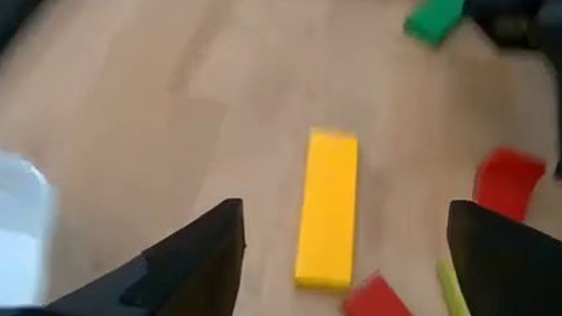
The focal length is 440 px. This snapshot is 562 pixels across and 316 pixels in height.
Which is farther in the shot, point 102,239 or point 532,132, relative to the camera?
point 532,132

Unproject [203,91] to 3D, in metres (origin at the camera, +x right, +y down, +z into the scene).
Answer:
(-0.051, -0.044, 0.295)

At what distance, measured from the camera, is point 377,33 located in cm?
33.0

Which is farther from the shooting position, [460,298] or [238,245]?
[460,298]

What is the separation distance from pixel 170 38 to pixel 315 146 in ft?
0.454

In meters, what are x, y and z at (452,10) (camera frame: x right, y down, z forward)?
(0.135, -0.116, 0.337)

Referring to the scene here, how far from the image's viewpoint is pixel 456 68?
1.032 feet

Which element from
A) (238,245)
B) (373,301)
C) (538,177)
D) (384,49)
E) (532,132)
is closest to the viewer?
(238,245)

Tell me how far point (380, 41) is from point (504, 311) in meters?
0.273

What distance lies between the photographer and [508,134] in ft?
0.939

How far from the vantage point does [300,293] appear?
0.755 ft

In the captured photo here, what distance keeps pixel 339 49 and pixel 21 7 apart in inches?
8.93

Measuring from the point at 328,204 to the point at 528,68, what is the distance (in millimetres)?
198

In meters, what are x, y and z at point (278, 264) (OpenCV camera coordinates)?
(-0.001, 0.057, 0.237)

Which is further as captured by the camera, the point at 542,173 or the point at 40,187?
the point at 542,173

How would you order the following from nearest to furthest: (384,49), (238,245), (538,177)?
(238,245) → (538,177) → (384,49)

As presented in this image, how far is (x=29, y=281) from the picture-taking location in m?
0.227

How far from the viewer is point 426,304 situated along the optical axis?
22.8 cm

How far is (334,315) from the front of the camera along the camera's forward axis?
0.737ft

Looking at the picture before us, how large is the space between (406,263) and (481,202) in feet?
0.192

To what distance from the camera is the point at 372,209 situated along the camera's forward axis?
0.838ft

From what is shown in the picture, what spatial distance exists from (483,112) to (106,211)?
247 millimetres

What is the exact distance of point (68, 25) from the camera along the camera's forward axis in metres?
0.321
